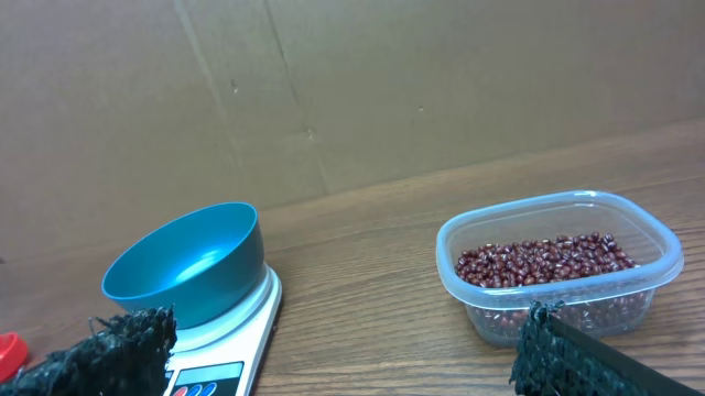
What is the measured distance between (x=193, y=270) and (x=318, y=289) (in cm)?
16.3

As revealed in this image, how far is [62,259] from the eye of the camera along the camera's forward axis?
0.751 m

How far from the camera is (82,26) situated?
584mm

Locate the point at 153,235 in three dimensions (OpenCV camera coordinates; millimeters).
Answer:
(-238, 48, 432)

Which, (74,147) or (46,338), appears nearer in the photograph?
(46,338)

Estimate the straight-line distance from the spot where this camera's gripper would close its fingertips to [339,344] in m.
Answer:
0.261

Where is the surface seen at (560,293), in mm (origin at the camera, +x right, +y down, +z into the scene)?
(135, 62, 228)

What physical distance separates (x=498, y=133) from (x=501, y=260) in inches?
12.98

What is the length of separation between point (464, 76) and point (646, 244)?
0.361 m

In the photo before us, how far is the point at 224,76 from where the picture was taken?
1.939 feet

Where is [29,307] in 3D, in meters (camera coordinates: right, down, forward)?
(-0.533, 0.185, 0.589)

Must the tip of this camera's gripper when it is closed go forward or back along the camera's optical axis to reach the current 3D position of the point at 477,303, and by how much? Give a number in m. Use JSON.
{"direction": "forward", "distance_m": 0.151}

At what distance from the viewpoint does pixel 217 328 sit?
346 millimetres

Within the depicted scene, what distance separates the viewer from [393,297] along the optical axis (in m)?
0.369

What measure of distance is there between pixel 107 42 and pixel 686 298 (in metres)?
0.809

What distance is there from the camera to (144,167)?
68.0 centimetres

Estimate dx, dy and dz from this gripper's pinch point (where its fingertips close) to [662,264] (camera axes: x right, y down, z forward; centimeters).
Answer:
(19.7, 0.8, 12.7)

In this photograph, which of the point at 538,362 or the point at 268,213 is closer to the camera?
the point at 538,362

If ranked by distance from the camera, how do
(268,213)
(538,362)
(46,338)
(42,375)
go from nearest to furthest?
1. (42,375)
2. (538,362)
3. (46,338)
4. (268,213)

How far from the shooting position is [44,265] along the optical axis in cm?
74.7

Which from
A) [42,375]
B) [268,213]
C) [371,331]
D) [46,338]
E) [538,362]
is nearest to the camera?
[42,375]

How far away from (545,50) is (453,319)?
16.67 inches

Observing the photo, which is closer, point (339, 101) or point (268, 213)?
point (339, 101)

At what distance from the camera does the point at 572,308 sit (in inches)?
9.26

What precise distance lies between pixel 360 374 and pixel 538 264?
17.2cm

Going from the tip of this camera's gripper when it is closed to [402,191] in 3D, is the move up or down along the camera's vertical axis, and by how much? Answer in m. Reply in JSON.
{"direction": "up", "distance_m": 0.042}

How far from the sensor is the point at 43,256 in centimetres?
80.0
